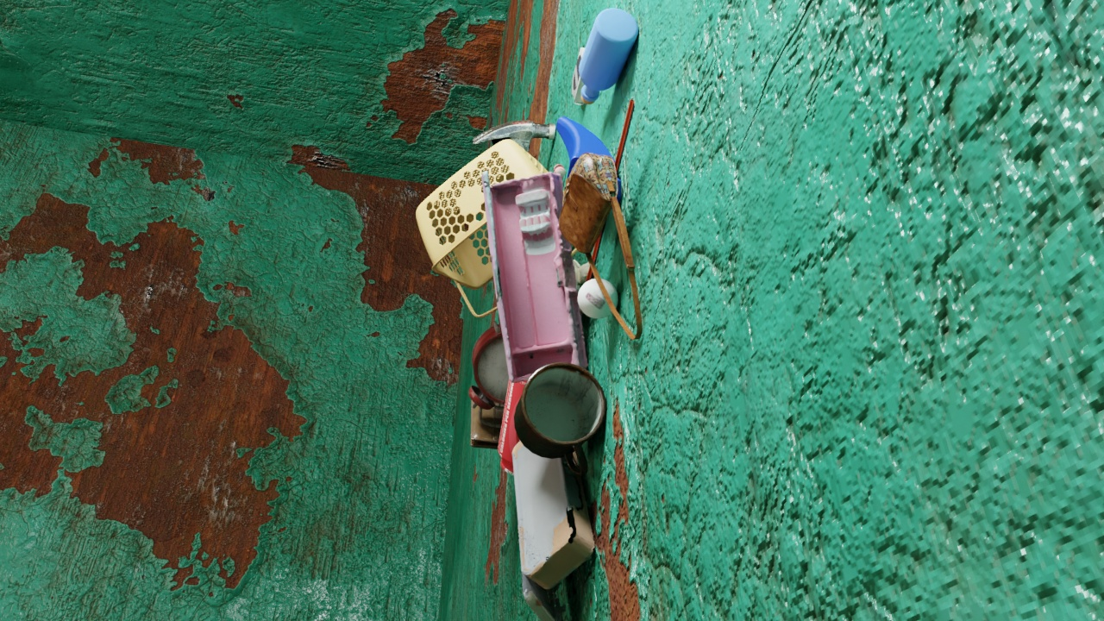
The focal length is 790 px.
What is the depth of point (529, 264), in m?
0.82
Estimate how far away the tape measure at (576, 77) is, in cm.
110.6
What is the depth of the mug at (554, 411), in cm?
80.9
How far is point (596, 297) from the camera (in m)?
0.77
